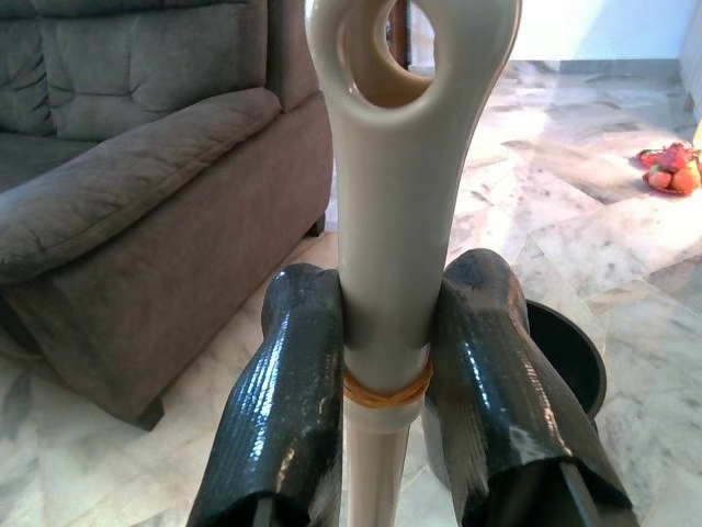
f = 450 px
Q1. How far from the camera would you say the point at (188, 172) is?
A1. It's 0.857 meters away.

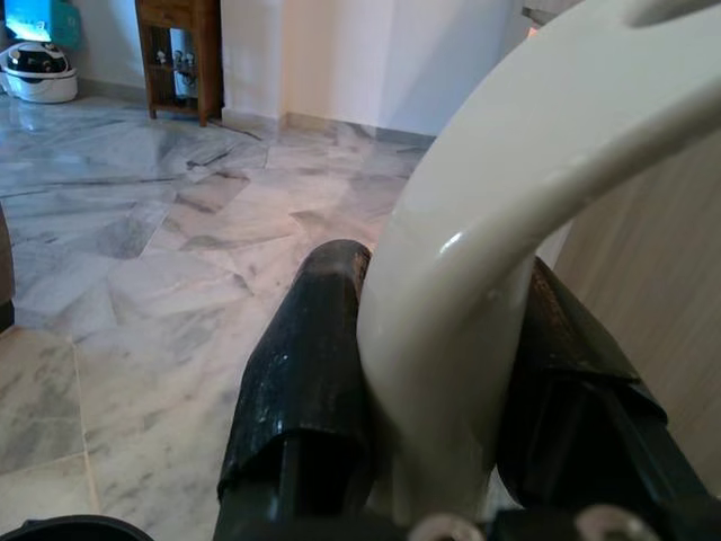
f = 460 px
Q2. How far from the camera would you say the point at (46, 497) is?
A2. It's 0.810 meters away.

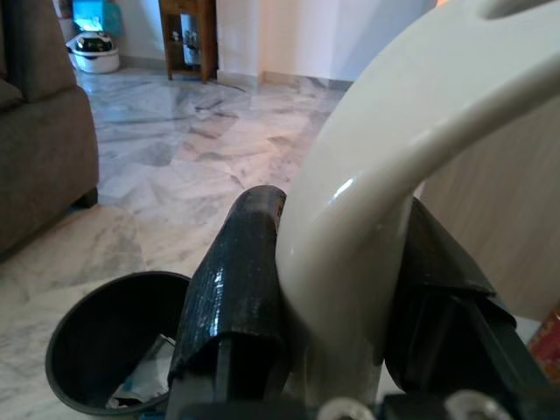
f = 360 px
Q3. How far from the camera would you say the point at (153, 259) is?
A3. It's 1.165 meters away.

